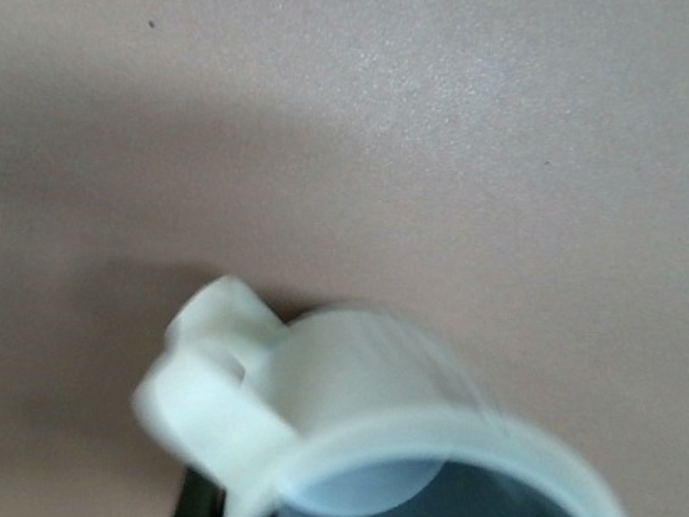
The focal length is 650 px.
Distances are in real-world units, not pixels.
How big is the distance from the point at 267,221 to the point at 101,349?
65 millimetres

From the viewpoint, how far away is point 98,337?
194 mm

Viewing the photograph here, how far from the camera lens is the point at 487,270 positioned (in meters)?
0.204

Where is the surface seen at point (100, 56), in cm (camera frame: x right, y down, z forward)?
(-6.8, -5.7, 17.6)

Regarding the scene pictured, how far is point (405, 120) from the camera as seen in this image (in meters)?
0.190

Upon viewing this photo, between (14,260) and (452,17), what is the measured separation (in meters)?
0.145

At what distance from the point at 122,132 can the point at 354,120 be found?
0.067 m

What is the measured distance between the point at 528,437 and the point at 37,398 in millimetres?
153

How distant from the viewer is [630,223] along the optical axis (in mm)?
206

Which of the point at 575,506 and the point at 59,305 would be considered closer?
the point at 575,506

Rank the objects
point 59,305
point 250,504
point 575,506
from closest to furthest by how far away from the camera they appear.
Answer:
point 250,504 → point 575,506 → point 59,305

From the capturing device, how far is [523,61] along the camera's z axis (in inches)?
7.50

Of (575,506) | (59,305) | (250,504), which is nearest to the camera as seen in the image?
(250,504)

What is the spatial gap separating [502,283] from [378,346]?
0.153ft

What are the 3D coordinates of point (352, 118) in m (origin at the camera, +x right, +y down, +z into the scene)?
(0.002, -0.040, 0.188)

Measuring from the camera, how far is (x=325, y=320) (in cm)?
19.5

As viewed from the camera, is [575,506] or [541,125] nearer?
[575,506]

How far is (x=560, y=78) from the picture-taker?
0.193 metres

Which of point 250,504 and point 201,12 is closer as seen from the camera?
point 250,504

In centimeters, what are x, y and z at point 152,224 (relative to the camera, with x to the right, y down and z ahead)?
(-5.7, -1.0, 18.8)

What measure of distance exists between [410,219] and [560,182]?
46 millimetres

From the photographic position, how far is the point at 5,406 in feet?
0.641

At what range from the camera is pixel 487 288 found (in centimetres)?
20.5
